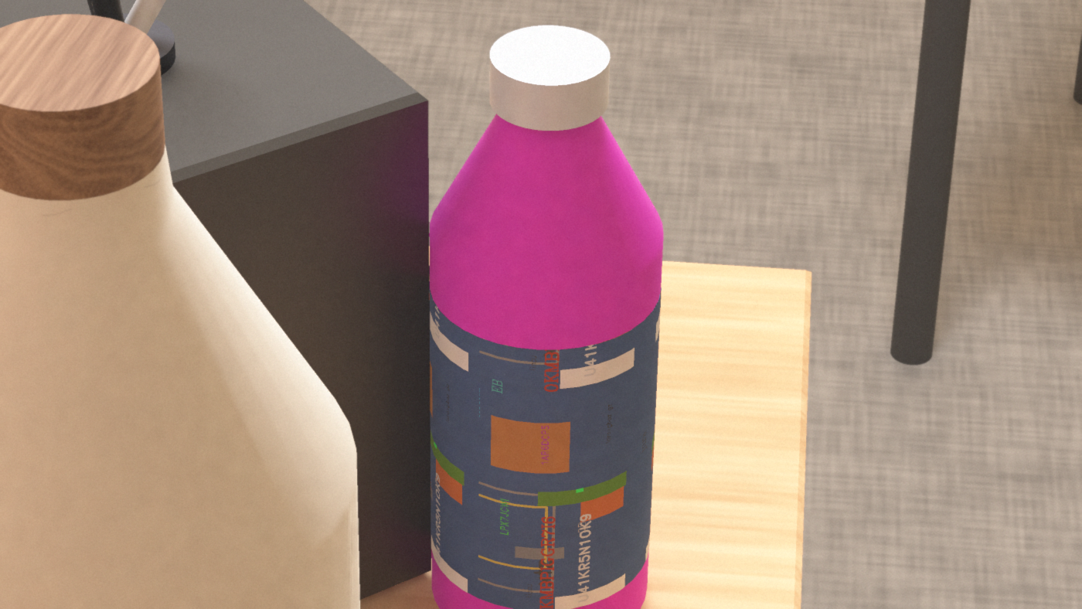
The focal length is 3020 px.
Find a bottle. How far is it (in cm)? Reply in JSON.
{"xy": [544, 345], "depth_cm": 76.6}
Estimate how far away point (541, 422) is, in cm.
78.0
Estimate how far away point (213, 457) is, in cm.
47.9
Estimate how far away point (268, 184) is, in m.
0.75
